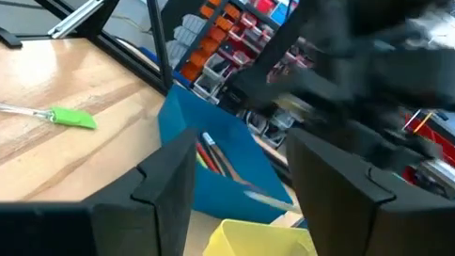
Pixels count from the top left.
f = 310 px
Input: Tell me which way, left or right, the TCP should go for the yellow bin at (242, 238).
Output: right
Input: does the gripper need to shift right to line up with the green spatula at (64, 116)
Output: nope
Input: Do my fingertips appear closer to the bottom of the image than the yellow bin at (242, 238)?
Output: nope
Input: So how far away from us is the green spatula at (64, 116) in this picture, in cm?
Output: 39.6
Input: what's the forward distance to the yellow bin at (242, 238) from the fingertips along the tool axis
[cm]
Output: 15.9
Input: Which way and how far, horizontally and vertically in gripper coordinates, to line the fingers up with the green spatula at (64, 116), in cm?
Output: 20.4 left / 11.7 down
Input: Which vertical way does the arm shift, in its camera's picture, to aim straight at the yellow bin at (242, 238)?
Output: down
